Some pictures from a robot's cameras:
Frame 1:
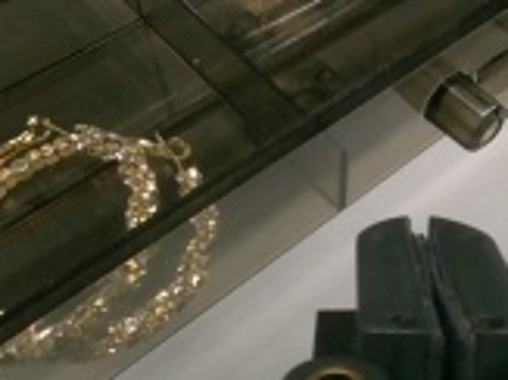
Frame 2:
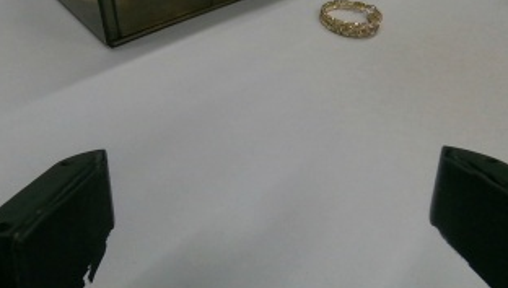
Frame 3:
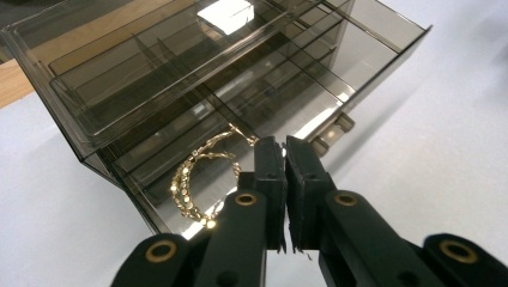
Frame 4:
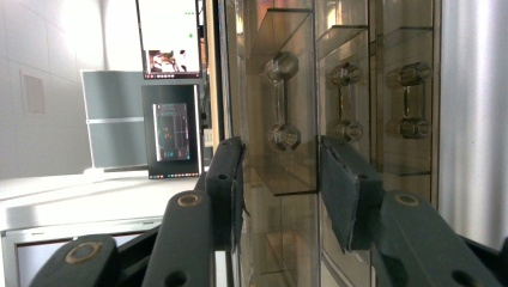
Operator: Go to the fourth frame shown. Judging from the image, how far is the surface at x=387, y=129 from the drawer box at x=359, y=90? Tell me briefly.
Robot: Roughly 2.5 cm in a straight line.
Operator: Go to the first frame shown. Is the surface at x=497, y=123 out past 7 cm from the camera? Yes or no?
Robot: yes
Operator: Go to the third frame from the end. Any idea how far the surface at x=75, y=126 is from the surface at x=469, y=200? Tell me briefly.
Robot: Looks like 16.3 cm.
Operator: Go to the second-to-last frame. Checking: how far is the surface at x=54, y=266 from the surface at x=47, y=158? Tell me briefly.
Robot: Around 10.1 cm.
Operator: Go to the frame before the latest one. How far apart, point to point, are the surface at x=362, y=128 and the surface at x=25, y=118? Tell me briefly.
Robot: Somewhere around 34.3 cm.
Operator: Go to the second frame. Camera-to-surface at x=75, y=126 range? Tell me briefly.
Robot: That's 16.8 cm.
